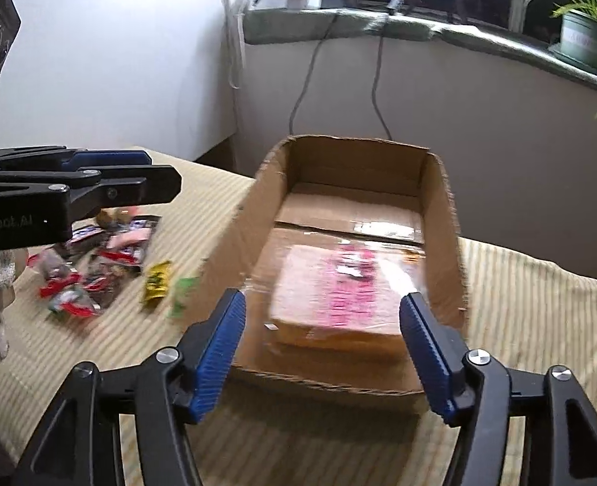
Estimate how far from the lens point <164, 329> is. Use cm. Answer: 23.7 centimetres.
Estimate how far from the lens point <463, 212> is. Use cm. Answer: 57.3 centimetres.
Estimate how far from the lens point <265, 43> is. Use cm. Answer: 54.3 centimetres.
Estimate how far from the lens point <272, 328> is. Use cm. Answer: 19.9 centimetres.
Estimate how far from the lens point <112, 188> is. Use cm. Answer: 12.1 centimetres.
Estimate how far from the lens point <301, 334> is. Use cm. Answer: 19.4 centimetres.
